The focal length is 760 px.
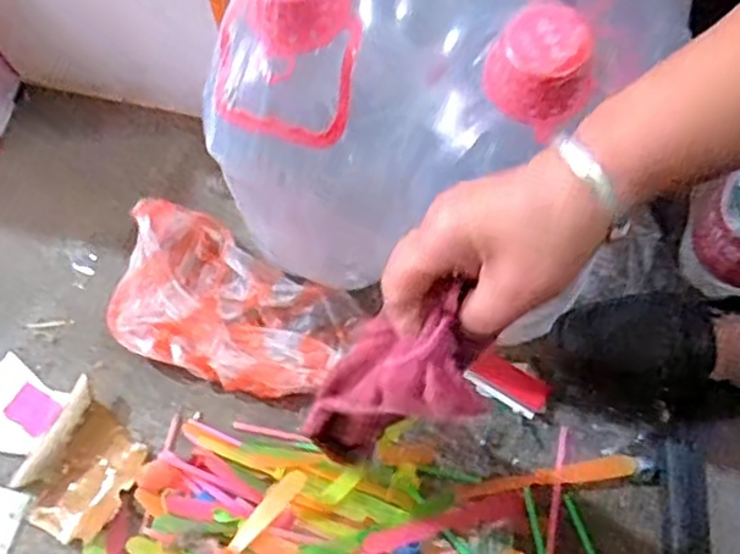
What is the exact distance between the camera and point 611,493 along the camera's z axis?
2.094 ft

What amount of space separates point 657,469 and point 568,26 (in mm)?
400

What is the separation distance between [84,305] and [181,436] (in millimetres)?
168

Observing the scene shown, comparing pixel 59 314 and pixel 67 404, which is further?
pixel 59 314

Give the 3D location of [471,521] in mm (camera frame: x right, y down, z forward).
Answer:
(85, 203, 627)

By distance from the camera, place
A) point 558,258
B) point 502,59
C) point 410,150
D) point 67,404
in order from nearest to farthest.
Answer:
point 558,258
point 502,59
point 410,150
point 67,404

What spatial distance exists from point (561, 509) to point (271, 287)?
318 mm

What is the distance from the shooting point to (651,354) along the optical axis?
645 millimetres

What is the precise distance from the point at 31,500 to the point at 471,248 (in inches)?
20.78

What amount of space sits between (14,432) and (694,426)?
0.599 m

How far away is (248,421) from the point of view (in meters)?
0.690

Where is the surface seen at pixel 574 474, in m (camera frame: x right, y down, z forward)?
(0.174, 0.168, 0.644)

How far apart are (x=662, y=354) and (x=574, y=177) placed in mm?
385

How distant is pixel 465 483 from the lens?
659 millimetres

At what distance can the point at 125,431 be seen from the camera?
692 mm

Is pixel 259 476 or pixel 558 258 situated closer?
pixel 558 258

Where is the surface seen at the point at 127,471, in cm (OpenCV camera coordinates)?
(-21.3, 17.1, 66.3)

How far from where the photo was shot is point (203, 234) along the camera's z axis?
0.738 metres

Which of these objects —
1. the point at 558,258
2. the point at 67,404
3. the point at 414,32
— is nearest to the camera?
the point at 558,258

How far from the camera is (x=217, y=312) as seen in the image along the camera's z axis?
697 millimetres

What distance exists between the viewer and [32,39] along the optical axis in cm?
72.6

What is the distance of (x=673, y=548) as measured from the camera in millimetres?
625

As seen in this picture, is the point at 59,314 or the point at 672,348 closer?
the point at 672,348
